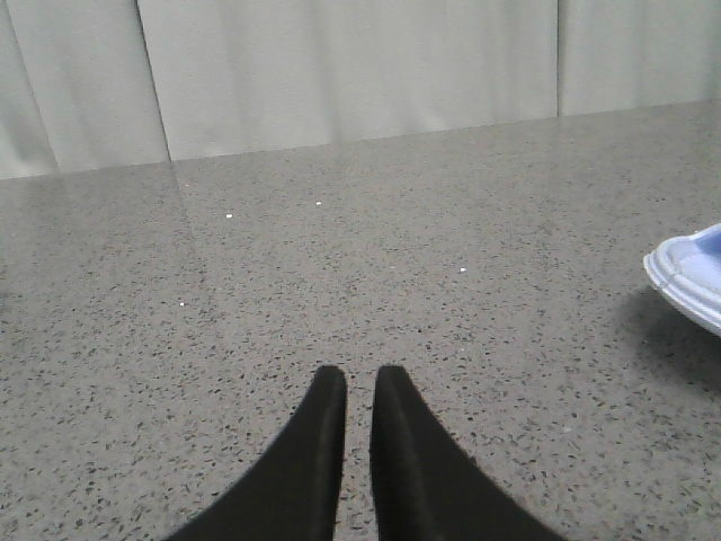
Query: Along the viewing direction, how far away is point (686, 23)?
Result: approximately 62.1 cm
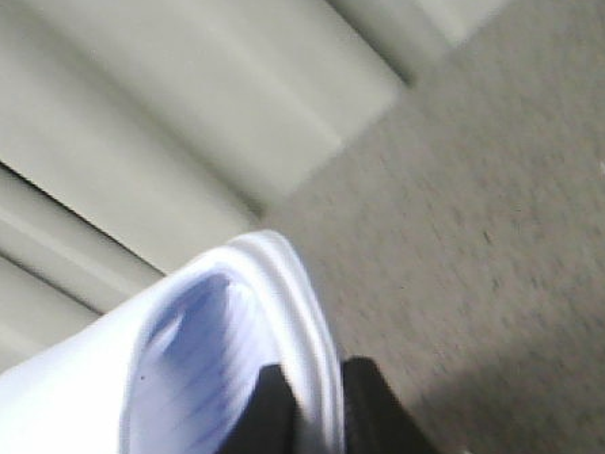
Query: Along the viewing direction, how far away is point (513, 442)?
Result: approximately 27.0 cm
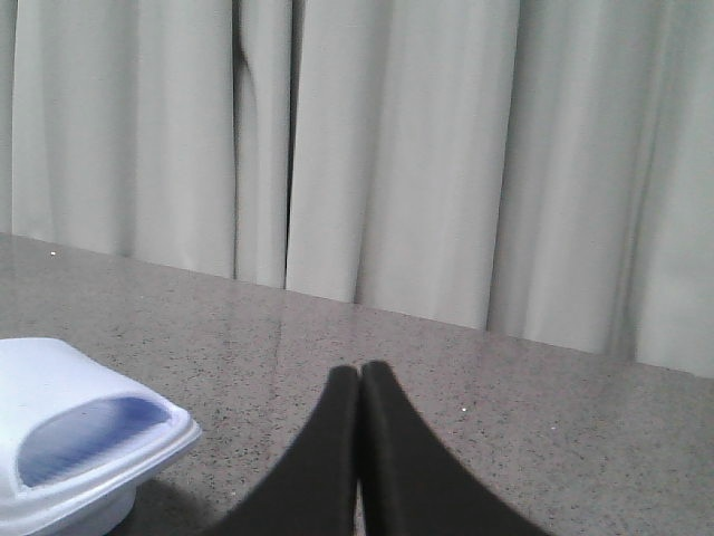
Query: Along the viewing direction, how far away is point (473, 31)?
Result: approximately 60.7 cm
